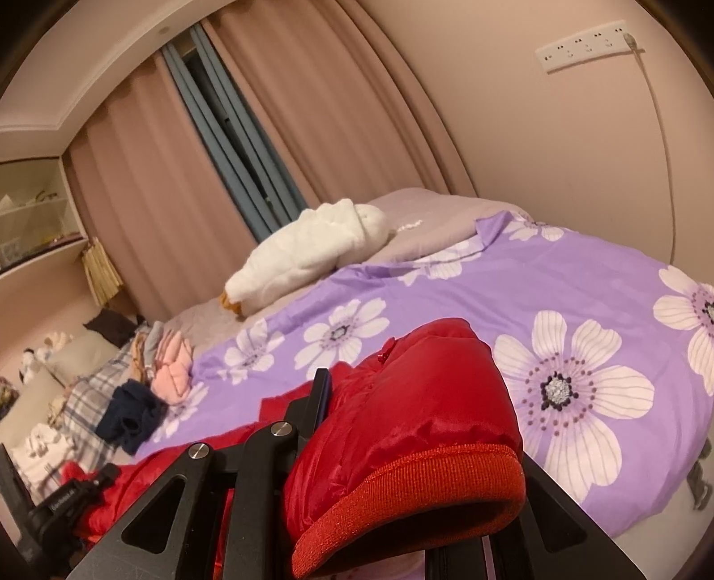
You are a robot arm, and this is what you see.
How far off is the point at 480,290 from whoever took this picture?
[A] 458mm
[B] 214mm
A
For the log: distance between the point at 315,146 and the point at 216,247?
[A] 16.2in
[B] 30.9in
B
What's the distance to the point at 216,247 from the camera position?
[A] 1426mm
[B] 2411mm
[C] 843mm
A
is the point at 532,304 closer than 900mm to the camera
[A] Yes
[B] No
A
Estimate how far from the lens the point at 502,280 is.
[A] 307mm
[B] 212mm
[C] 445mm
C
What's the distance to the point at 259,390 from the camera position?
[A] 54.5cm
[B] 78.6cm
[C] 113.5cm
A
